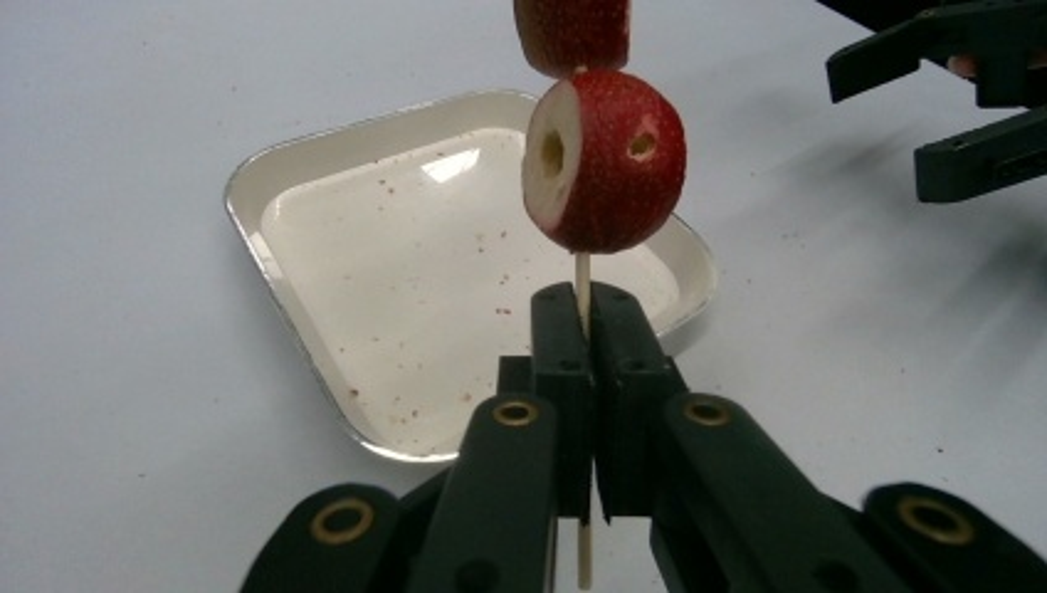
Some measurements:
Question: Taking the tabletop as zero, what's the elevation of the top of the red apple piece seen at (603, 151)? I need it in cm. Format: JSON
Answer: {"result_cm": 11.5}

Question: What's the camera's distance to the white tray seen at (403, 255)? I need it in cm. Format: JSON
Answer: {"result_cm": 20.8}

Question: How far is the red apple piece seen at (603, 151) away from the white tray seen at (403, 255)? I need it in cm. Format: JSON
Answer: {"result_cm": 13.3}

